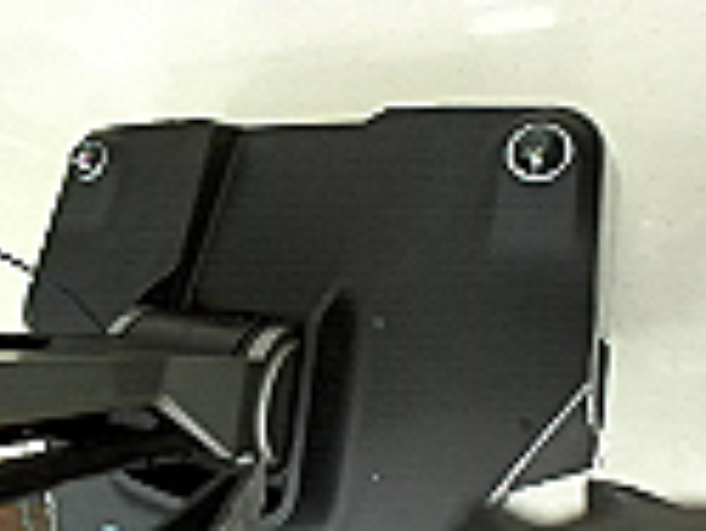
farther item, the spot at (703, 240) vs the spot at (409, 110): spot at (703, 240)
farther item, the spot at (691, 76) vs the spot at (494, 386): spot at (691, 76)
farther item, the spot at (268, 217) vs the spot at (437, 358): spot at (268, 217)
point-to-point distance the spot at (268, 217)–the spot at (409, 110) (cm): 20
